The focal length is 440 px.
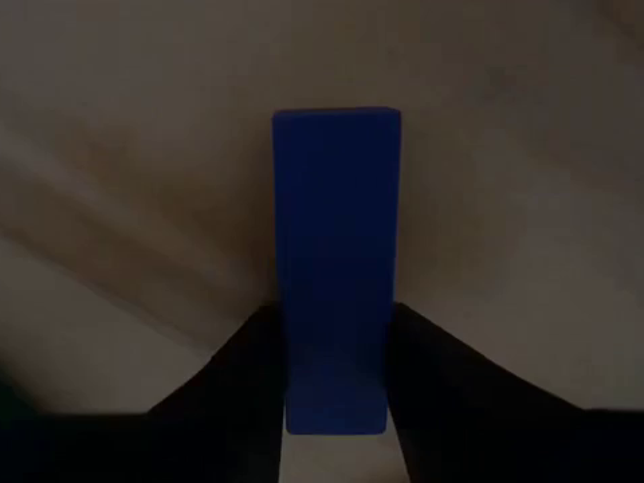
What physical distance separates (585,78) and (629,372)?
8.2 cm

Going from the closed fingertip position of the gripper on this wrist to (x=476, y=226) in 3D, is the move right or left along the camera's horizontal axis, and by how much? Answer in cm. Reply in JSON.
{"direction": "right", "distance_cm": 3.3}

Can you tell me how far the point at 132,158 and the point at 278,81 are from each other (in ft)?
0.12

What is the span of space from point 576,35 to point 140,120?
90 mm

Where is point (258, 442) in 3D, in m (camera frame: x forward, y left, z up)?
(0.063, 0.009, -0.029)

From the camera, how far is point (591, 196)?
104 millimetres

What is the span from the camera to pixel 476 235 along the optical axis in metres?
0.10

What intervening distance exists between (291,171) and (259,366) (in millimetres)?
35

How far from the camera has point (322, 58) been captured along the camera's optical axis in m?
0.09

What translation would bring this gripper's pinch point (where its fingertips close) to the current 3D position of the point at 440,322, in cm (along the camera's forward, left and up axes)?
(0.2, -2.7, 0.0)

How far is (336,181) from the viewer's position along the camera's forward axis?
0.263 ft

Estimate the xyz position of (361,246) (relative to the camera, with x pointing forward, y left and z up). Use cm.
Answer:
(8.4, -0.7, -0.1)

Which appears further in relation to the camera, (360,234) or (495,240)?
(495,240)

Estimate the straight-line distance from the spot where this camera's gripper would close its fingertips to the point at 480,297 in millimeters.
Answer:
37

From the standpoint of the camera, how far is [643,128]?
0.327ft

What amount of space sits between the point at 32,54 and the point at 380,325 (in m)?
0.09

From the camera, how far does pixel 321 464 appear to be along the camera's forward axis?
0.12 metres

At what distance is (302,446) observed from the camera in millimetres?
122

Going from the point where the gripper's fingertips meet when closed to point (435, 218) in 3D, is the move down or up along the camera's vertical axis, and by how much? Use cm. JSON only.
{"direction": "up", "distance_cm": 2.6}

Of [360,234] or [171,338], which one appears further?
[171,338]

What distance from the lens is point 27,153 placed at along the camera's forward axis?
8.7 centimetres

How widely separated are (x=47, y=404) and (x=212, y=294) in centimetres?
5.5

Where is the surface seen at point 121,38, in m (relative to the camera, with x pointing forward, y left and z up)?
(0.082, 0.039, 0.040)

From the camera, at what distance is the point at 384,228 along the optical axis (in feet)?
0.27
